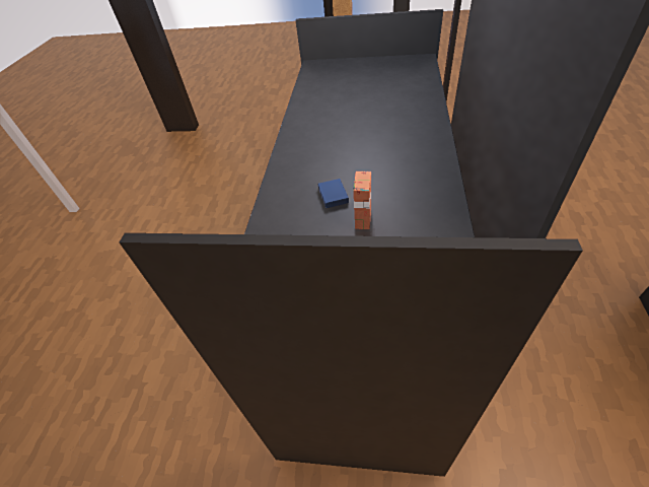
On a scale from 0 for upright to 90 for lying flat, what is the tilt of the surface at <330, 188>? around 90 degrees
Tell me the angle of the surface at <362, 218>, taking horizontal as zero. around 90 degrees
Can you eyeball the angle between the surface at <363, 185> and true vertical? around 89 degrees
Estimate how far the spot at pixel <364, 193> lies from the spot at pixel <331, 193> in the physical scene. around 20 cm
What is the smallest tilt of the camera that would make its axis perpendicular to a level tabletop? around 43 degrees
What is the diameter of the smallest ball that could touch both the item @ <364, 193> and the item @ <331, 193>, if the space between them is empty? around 4 cm
